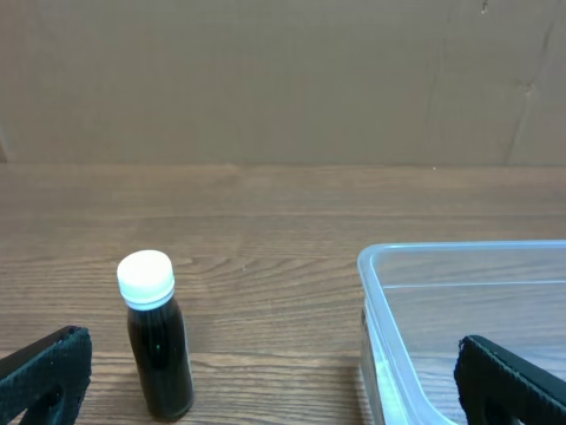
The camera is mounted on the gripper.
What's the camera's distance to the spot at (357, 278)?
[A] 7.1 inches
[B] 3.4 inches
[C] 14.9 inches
[C]
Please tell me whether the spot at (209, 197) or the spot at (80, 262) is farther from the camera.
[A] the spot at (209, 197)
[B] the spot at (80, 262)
[A]
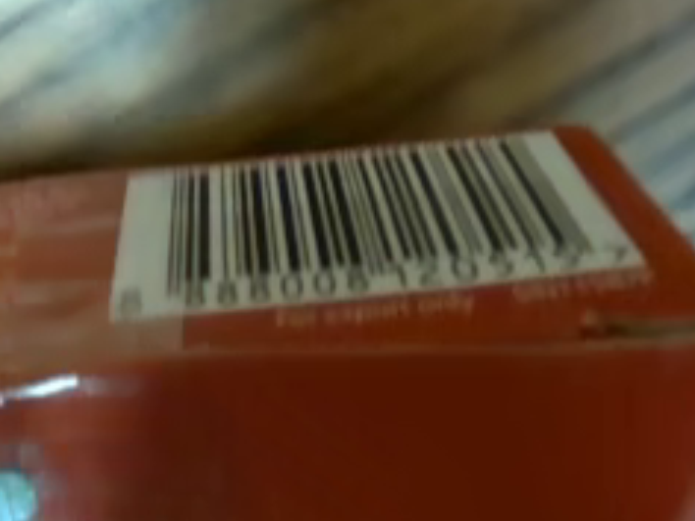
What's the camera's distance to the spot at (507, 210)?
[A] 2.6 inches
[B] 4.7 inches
[A]
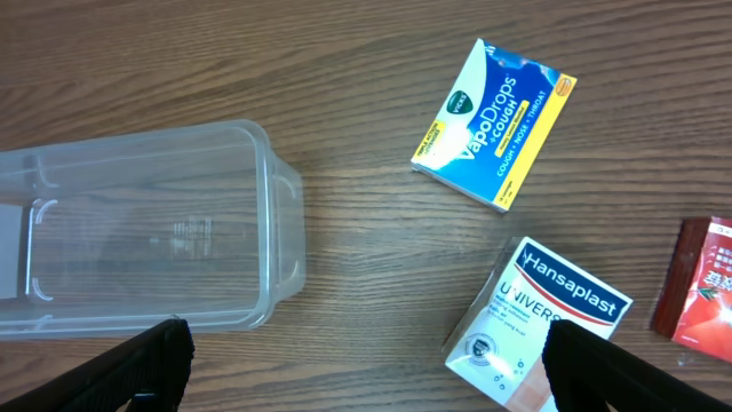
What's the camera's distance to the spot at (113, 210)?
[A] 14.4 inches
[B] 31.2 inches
[A]
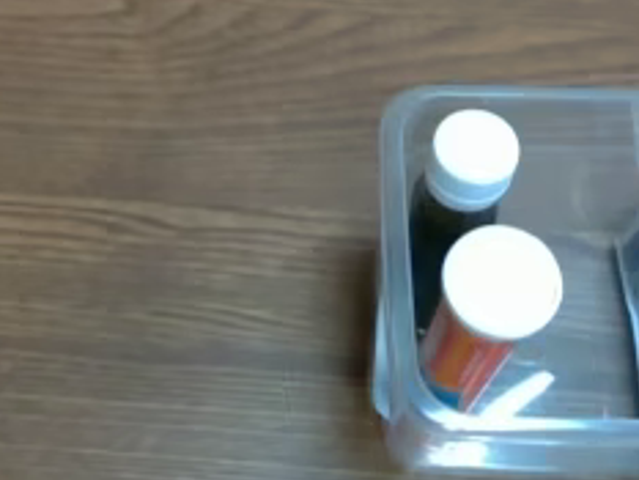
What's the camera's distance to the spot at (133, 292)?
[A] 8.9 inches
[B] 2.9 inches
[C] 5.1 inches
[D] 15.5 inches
[D]
